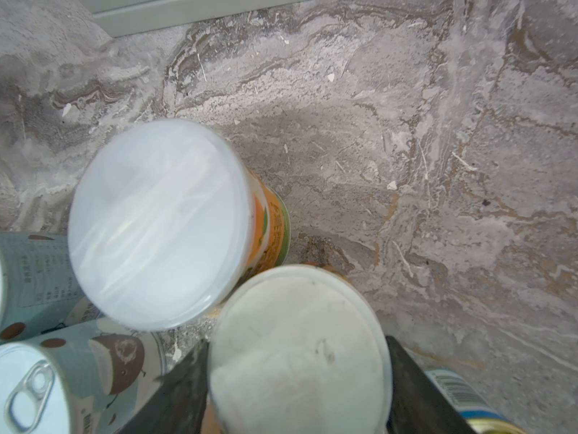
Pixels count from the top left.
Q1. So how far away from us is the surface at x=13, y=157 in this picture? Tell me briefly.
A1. About 22.9 centimetres from the camera.

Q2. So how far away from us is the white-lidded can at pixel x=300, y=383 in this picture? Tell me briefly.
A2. About 7.8 centimetres from the camera.

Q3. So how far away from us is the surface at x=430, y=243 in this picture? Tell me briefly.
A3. About 14.9 centimetres from the camera.

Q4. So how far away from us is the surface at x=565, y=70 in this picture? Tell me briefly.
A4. About 14.5 centimetres from the camera.

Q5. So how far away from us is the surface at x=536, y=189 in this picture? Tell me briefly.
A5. About 14.1 centimetres from the camera.

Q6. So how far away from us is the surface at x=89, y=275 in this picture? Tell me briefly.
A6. About 9.0 centimetres from the camera.

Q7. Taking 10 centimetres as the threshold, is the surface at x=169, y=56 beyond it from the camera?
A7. yes

